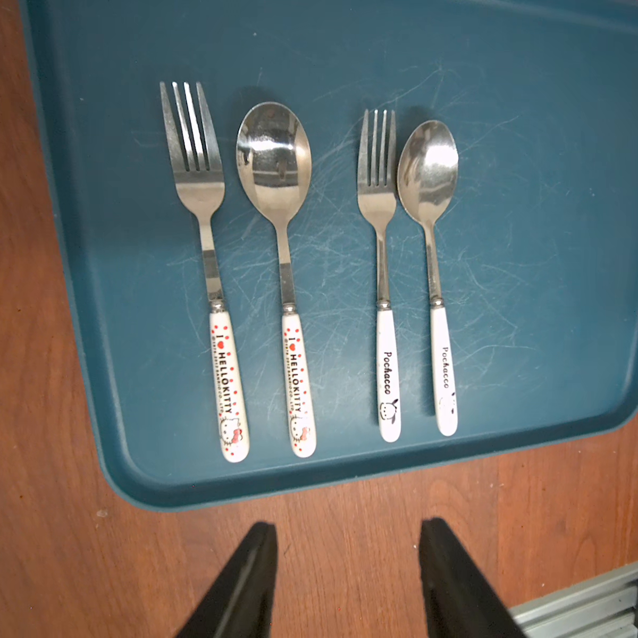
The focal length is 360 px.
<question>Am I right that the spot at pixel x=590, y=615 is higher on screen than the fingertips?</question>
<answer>no</answer>
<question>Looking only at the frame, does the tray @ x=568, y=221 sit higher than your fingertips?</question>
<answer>yes</answer>
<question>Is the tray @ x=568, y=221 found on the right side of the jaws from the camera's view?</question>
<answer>yes</answer>
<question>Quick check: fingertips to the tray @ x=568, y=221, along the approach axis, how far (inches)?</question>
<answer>7.2 inches</answer>
